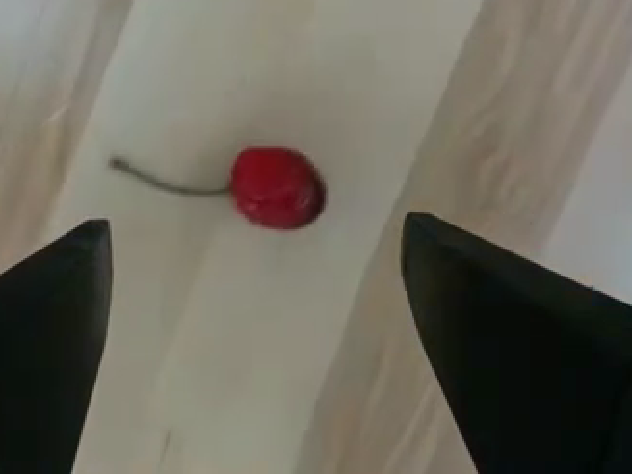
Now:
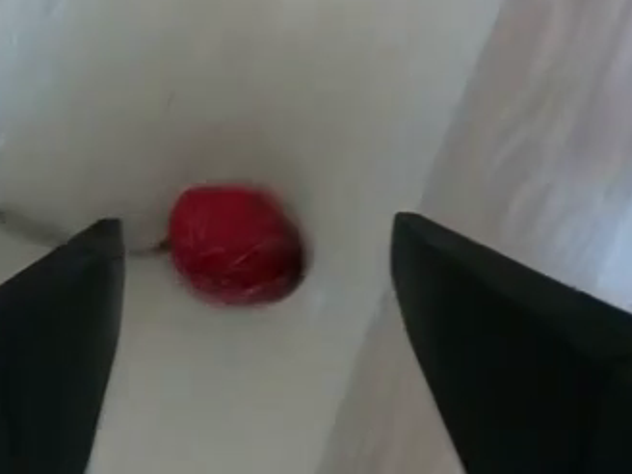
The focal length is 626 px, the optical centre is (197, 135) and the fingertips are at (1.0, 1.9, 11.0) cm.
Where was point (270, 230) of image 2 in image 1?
[300, 177]
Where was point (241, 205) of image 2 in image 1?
[281, 159]
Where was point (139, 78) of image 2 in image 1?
[214, 73]
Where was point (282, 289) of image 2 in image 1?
[307, 219]
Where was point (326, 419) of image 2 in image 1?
[340, 319]
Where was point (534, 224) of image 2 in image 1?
[499, 187]
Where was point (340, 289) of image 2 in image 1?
[351, 225]
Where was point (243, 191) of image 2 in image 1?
[283, 149]
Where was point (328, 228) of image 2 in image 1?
[341, 179]
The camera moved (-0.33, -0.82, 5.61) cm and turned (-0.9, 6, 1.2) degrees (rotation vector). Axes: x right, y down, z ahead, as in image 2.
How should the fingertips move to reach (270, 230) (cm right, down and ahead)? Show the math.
In image 1: (300, 177)
Lens distortion: small
With the camera's turn undone = (300, 177) rotated by (0.9, -6, -1.2) degrees = (234, 165)
Parallax in y = 165 − 230 = -65 px
Pixels from centre = 165 − 135 = 30 px
Depth = (focal length × move down − pixels from centre × move ahead) / parallax = (626 × (-0.82) − 30 × 5.61) / (-65) = (-513.32 − 168.3) / (-65) = -681.62 / (-65) = 10.5 cm
Right of the camera = (x − centre x) × depth / focal length = (270 − 197) × 10.5 / 626 = 1.2 cm
Down from the camera = (y − centre y) × depth / focal length = (230 − 135) × 10.5 / 626 = 1.6 cm
From the fingertips = (right, down, depth) − fingertips = (1.2, 1.6, 10.5) − (1.0, 1.9, 11.0) = (0.2, -0.3, -0.5) cm
Between the fingers? yes
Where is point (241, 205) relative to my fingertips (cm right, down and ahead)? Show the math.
In image 1: (281, 159)
Lens distortion: small
With the camera's turn undone = (281, 159) rotated by (0.9, -6, -1.2) degrees = (215, 148)
Parallax in y = 148 − 205 = -57 px
Pixels from centre = 148 − 135 = 13 px
Depth = (focal length × move down − pixels from centre × move ahead) / parallax = (626 × (-0.82) − 13 × 5.61) / (-57) = (-513.32 − 72.93) / (-57) = -586.25 / (-57) = 10.3 cm
Right of the camera = (x − centre x) × depth / focal length = (241 − 197) × 10.3 / 626 = 0.7 cm
Down from the camera = (y − centre y) × depth / focal length = (205 − 135) × 10.3 / 626 = 1.2 cm
From the fingertips = (right, down, depth) − fingertips = (0.7, 1.2, 10.3) − (1.0, 1.9, 11.0) = (-0.3, -0.7, -0.7) cm
Between the fingers? yes
